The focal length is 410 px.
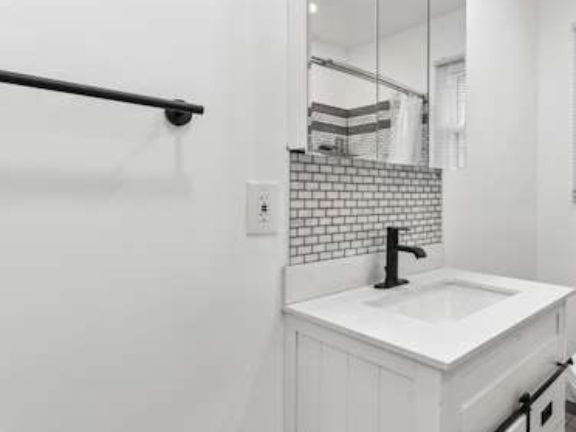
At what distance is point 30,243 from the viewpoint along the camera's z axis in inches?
33.1

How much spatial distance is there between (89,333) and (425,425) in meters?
0.68

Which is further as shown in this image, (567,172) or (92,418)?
(567,172)

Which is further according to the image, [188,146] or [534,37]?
[534,37]

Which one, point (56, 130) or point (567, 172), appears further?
point (567, 172)

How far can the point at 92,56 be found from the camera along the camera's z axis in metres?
0.89

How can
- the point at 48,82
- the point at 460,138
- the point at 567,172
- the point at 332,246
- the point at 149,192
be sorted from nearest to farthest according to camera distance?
the point at 48,82, the point at 149,192, the point at 332,246, the point at 460,138, the point at 567,172

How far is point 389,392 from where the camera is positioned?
0.88 m

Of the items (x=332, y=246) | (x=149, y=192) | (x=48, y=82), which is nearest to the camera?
(x=48, y=82)

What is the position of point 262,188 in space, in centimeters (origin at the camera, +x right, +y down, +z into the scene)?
(-6, -8, 112)

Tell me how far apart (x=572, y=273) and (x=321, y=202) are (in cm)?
167

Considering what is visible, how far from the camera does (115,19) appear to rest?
911mm

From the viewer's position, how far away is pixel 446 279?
144 centimetres

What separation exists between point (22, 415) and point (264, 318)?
1.63 ft

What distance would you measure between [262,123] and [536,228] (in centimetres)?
184

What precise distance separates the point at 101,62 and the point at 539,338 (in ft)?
4.21

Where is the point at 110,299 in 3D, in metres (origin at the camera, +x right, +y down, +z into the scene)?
(-0.34, 0.17, 0.92)

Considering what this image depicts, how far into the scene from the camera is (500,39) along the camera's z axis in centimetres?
182

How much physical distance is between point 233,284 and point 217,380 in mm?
229

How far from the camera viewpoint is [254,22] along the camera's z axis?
3.58 feet

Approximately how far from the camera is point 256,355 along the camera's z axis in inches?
44.3

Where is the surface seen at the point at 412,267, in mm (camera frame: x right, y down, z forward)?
(475, 191, 1484)

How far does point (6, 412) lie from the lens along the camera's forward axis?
0.83m
